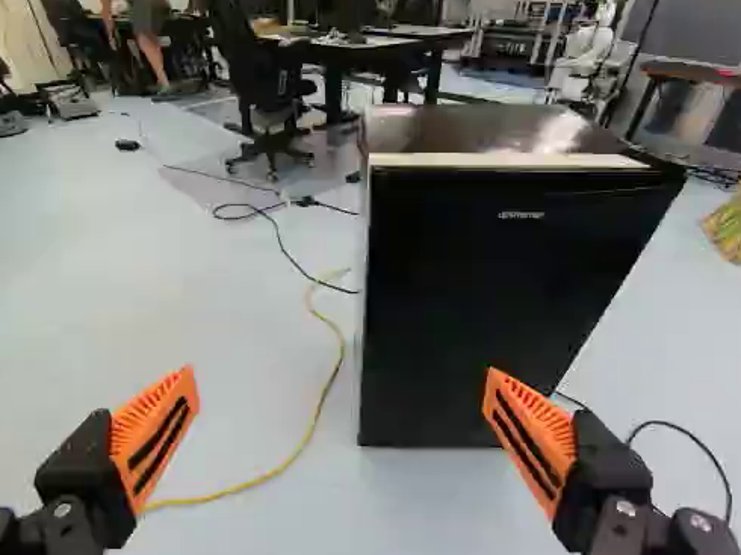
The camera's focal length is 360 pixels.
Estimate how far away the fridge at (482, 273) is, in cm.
62.7
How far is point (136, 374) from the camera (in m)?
1.21
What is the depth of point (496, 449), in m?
1.01
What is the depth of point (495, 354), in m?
0.76
